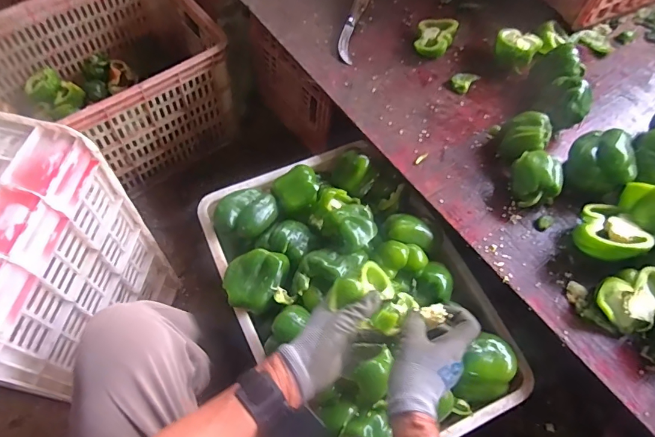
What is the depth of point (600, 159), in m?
0.619
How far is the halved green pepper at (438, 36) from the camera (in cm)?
79.1
